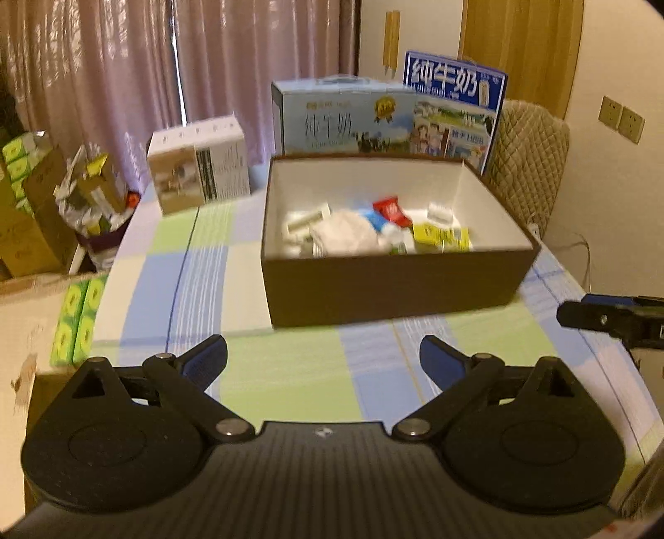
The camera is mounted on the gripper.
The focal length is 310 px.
Question: If you stretched a string from the spot at (199, 165) straight to the yellow packet at (436, 238), how long would it be? (Unit: inches) Round it.
Answer: 17

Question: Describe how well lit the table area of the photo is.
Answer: The table is brightly and fairly evenly lit, so its pattern and the items on it are easy to see.

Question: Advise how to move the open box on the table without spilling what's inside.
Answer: Keep it level and support both sides.

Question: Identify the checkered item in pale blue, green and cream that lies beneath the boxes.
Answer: It is a tablecloth covering the table.

Question: What's the depth to the crumpled white cloth at (348, 231)? (Unit: inches) Round it.
Answer: 16

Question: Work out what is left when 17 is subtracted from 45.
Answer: 28

